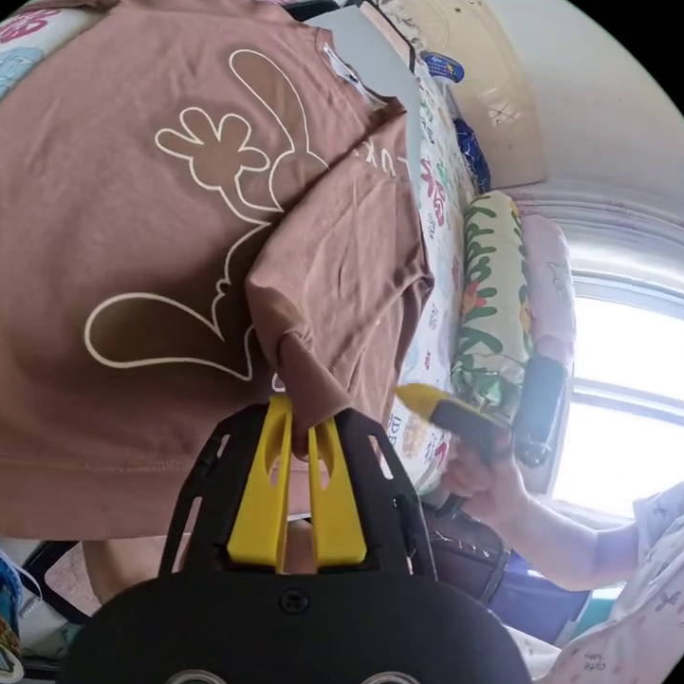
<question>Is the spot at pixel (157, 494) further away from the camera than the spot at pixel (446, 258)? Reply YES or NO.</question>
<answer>NO</answer>
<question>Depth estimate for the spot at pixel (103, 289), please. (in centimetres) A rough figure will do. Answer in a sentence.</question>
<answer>Judging by eye, the spot at pixel (103, 289) is 14 cm from the camera.</answer>
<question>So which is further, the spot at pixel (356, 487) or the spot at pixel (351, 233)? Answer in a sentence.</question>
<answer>Between the spot at pixel (356, 487) and the spot at pixel (351, 233), the greater distance from the camera belongs to the spot at pixel (351, 233).</answer>
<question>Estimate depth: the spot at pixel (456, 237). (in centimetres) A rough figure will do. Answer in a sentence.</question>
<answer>The spot at pixel (456, 237) appears at a camera distance of 107 cm.</answer>
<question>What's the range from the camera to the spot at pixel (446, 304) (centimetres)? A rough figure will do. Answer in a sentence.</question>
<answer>The spot at pixel (446, 304) is at a depth of 90 cm.</answer>
